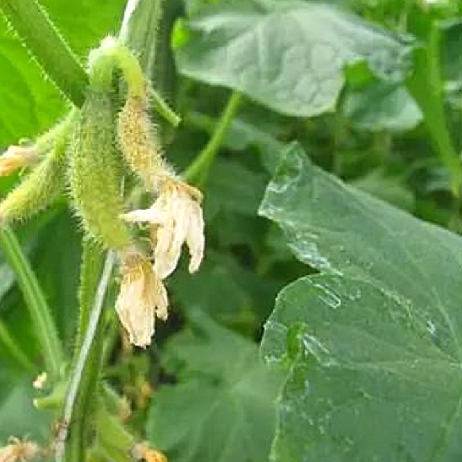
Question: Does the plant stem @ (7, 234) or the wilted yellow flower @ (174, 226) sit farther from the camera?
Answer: plant stem

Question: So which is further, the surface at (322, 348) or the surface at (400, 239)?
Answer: surface at (400, 239)

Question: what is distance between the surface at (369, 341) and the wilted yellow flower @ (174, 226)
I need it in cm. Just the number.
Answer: 7.6

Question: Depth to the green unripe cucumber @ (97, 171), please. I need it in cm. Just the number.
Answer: 57.5

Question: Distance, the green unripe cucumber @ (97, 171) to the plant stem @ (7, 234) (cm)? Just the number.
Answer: 16.3

